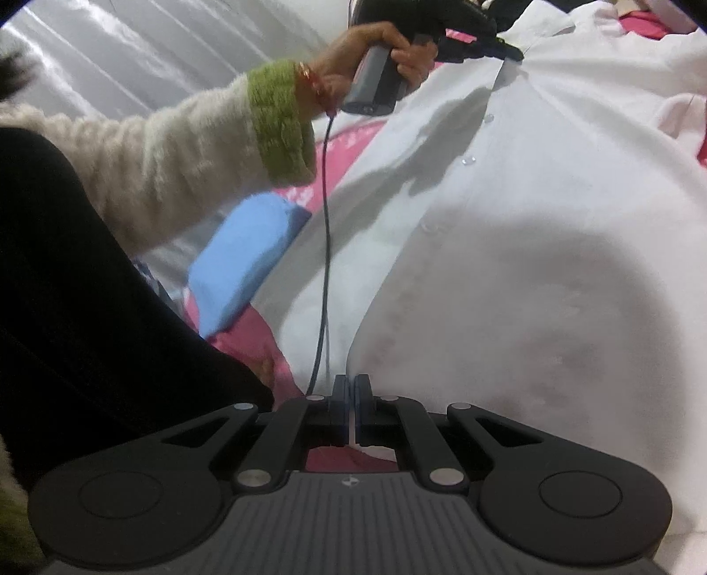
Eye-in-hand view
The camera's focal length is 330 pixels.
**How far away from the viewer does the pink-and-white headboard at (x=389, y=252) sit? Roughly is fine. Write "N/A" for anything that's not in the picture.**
N/A

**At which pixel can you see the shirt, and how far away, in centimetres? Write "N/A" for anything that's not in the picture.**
(x=508, y=274), 20cm

